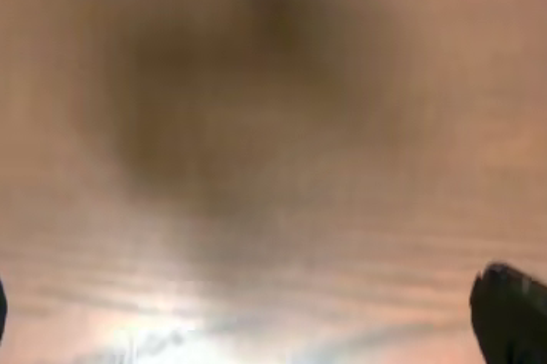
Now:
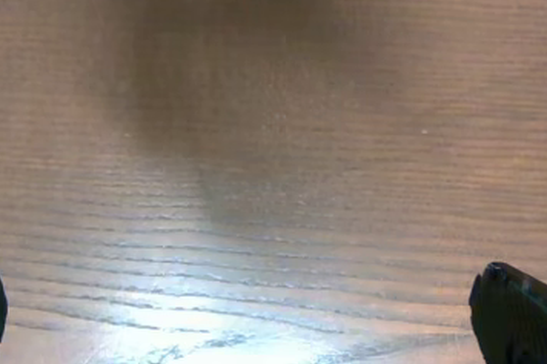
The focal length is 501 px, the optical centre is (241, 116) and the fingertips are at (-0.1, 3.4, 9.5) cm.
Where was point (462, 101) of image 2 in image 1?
[464, 81]
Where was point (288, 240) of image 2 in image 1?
[289, 223]
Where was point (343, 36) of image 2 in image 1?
[345, 17]
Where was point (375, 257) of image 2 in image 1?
[378, 240]
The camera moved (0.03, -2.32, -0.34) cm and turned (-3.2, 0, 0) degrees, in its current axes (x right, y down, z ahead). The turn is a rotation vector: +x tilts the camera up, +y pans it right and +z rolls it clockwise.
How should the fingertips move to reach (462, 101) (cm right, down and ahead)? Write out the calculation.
Same point in image 1: (464, 81)
Lens distortion: small
With the camera's turn undone = (464, 81) rotated by (3.2, 0, 0) degrees = (465, 53)
Parallax in y = 53 − 101 = -48 px
Pixels from centre = 53 − 116 = -63 px
Depth = (focal length × move down − pixels from centre × move ahead) / parallax = (501 × (-2.32) − (-63) × (-0.34)) / (-48) = (-1162.32 − 21.42) / (-48) = -1183.74 / (-48) = 24.7 cm
Right of the camera = (x − centre x) × depth / focal length = (462 − 241) × 24.7 / 501 = 10.9 cm
Down from the camera = (y − centre y) × depth / focal length = (101 − 116) × 24.7 / 501 = -0.7 cm
From the fingertips = (right, down, depth) − fingertips = (10.9, -0.7, 24.7) − (-0.1, 3.4, 9.5) = (11.0, -4.1, 15.2) cm
Would the fingertips close on that exact spot? no
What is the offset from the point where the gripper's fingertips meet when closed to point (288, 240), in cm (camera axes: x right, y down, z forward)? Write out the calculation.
Same point in image 1: (289, 223)
Lens distortion: small
With the camera's turn undone = (289, 223) rotated by (3.2, 0, 0) degrees = (289, 194)
Parallax in y = 194 − 240 = -46 px
Pixels from centre = 194 − 116 = 78 px
Depth = (focal length × move down − pixels from centre × move ahead) / parallax = (501 × (-2.32) − 78 × (-0.34)) / (-46) = (-1162.32 − (-26.52)) / (-46) = -1135.8 / (-46) = 24.7 cm
Right of the camera = (x − centre x) × depth / focal length = (288 − 241) × 24.7 / 501 = 2.3 cm
Down from the camera = (y − centre y) × depth / focal length = (240 − 116) × 24.7 / 501 = 6.1 cm
From the fingertips = (right, down, depth) − fingertips = (2.3, 6.1, 24.7) − (-0.1, 3.4, 9.5) = (2.4, 2.7, 15.2) cm
Would the fingertips close on that exact spot? no
